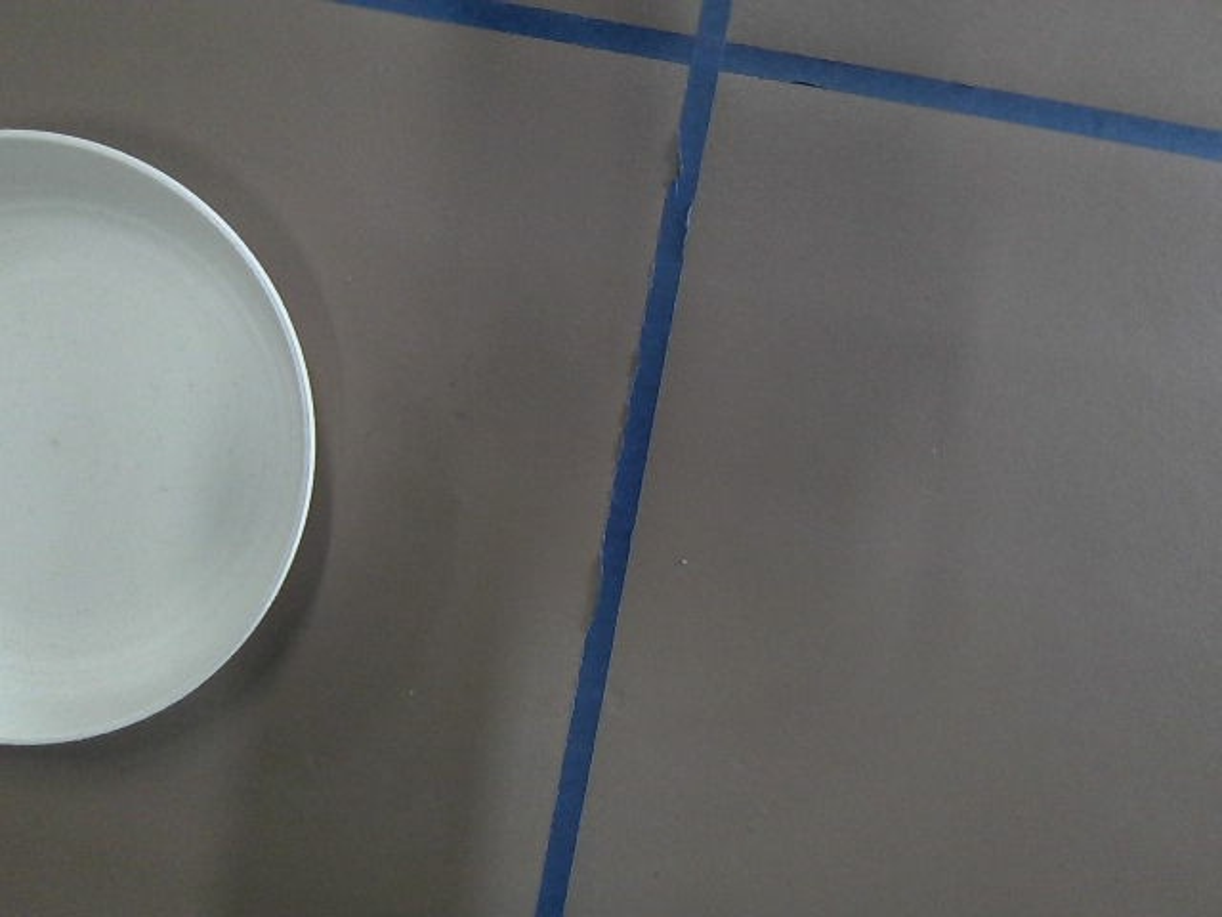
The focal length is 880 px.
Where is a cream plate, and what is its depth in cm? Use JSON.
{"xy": [117, 438], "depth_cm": 31.5}
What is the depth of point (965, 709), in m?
0.32
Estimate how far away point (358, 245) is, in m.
0.31
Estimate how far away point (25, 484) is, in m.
0.32
